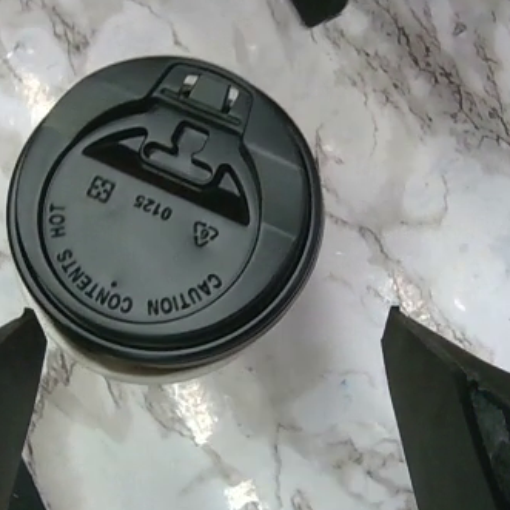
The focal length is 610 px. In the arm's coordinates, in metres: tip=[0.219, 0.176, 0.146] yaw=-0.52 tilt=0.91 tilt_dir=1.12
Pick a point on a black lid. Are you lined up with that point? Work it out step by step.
Black lid: at (167, 210)
Spot straight below the gripper: (215, 329)
Offset right in the picture ≈ -0.013 m
Offset up in the picture ≈ 0.031 m
Picture right, in the arm's axes = (cos(yaw), sin(yaw)) = (cos(-0.52), sin(-0.52)) = (0.868, -0.497)
Picture up, in the arm's axes = (-sin(yaw), cos(yaw)) = (0.497, 0.868)
Move = offset right × picture right + offset up × picture up = -0.013 × (0.868, -0.497) + 0.031 × (0.497, 0.868) = (0.004, 0.033) m
Goal = tip + move = (0.219, 0.176) + (0.004, 0.033) = (0.223, 0.209) m
Length of the move = √(0.004² + 0.033²) = 0.033 m
Lined up (within 0.02 m)? 0.033 ≥ 0.02, so no
